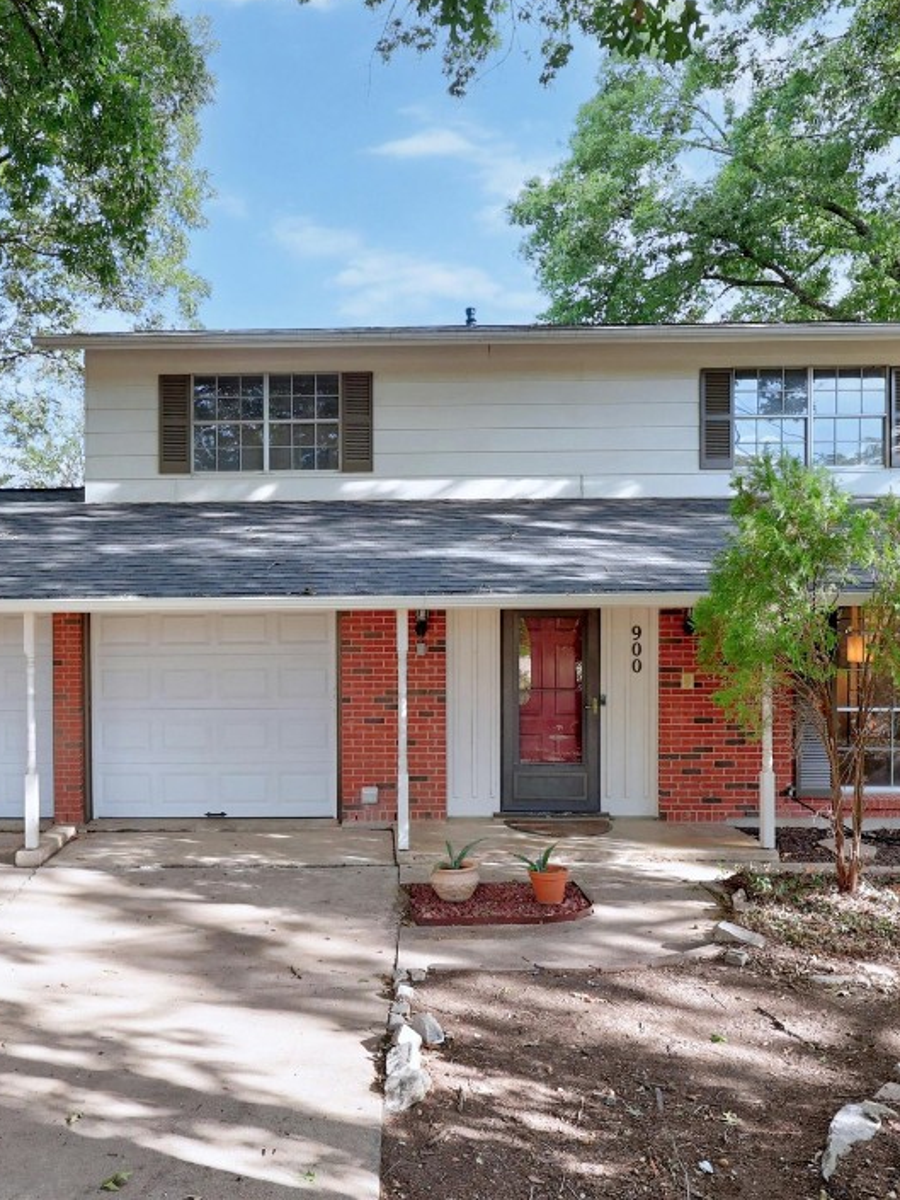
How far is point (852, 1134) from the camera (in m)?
3.232
